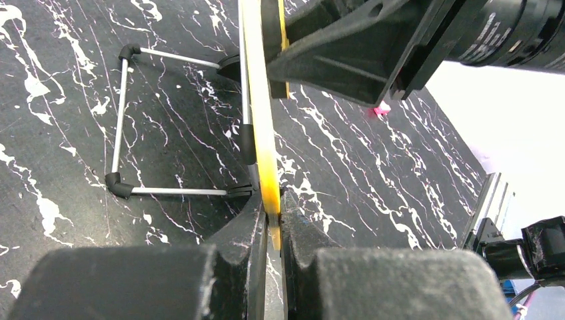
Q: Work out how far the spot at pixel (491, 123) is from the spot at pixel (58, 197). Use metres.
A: 0.794
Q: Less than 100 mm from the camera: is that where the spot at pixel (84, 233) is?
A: no
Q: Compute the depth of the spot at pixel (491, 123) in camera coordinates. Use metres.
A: 0.650
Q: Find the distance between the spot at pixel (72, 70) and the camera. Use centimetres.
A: 25.7
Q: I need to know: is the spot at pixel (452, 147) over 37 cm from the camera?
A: yes
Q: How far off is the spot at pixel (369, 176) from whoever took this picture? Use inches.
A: 16.7
